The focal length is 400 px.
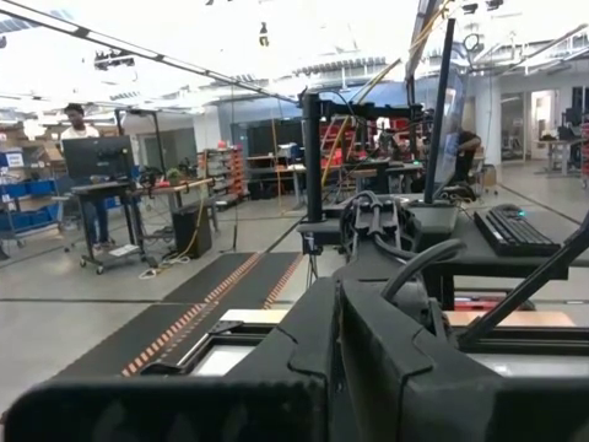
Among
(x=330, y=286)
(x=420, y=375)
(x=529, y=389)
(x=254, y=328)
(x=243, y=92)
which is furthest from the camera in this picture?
(x=243, y=92)

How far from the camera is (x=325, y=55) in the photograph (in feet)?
17.253

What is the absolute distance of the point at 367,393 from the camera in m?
0.076

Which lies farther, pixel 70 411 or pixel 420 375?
pixel 420 375

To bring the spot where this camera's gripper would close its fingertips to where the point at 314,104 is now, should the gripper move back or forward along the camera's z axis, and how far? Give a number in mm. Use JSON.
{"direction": "forward", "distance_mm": 1117}

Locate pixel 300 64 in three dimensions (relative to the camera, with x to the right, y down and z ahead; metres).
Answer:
(0.077, -2.094, 5.330)

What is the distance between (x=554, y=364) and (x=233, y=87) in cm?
557.2

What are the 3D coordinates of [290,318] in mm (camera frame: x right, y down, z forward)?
(-1, 19, 78)

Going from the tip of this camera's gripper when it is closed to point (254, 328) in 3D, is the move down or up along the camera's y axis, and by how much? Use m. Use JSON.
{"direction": "down", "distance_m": 0.232}

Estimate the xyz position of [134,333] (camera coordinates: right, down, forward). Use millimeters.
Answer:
(-1196, 840, 2970)

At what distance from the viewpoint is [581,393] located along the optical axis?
3.4 centimetres

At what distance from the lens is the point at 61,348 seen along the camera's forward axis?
113.48 inches

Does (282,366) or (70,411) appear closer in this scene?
(70,411)

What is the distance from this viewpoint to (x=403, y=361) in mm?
61

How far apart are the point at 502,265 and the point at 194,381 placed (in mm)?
1204

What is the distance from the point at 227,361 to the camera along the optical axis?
0.836m

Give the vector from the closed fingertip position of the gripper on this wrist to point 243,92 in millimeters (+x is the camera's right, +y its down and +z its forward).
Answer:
(-739, -1858, 5613)

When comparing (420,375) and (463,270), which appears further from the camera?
(463,270)

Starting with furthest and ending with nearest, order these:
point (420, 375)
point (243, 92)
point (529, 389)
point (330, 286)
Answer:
point (243, 92), point (330, 286), point (420, 375), point (529, 389)

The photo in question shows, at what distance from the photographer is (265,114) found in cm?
583.6

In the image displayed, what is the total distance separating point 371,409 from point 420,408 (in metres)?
0.024

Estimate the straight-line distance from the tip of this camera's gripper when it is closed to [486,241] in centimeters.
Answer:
128.9

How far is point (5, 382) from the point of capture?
8.149 ft

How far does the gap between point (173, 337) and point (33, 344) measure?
1.084 meters

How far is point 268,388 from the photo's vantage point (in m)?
0.035
